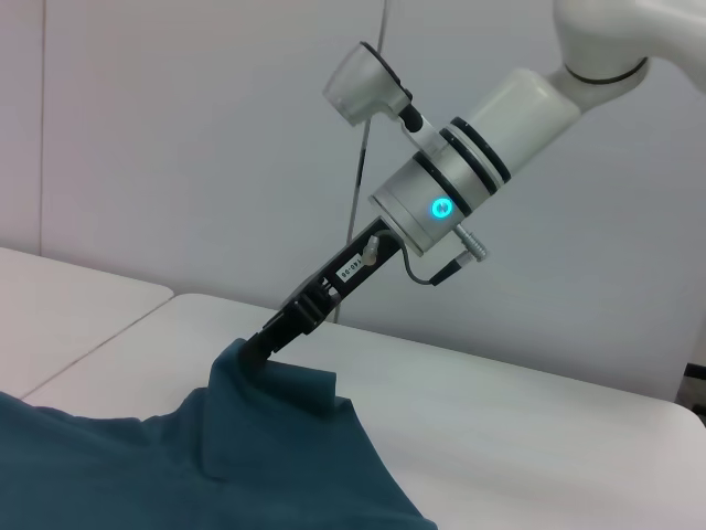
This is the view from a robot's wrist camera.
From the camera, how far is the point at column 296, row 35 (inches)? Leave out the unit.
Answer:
27.3
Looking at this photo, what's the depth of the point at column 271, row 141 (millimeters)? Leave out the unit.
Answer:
733
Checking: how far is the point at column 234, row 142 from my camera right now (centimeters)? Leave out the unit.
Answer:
74.2
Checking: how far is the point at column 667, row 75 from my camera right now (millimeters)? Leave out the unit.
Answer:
639
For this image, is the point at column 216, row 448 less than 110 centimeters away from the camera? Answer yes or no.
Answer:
yes
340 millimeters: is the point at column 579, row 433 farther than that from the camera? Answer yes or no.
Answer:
yes
